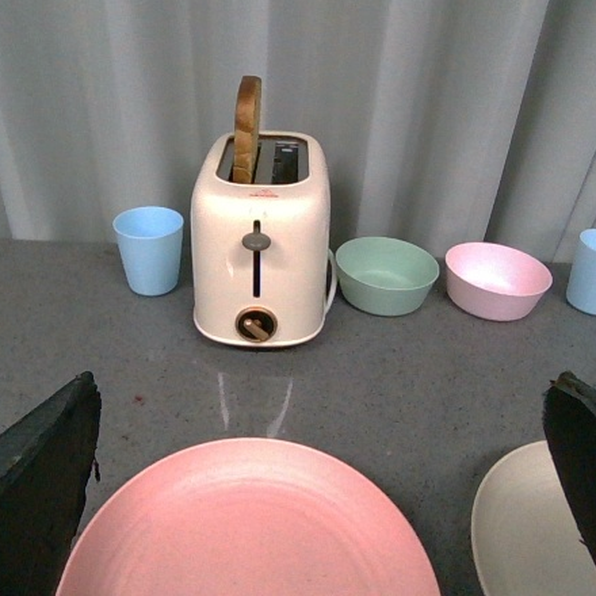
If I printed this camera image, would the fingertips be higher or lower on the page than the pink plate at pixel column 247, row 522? higher
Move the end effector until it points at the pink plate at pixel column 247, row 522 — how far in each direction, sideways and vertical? left: 2.6 cm; down: 28.1 cm
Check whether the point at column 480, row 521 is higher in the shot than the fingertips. no
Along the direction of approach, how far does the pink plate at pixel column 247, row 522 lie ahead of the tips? 17.5 cm
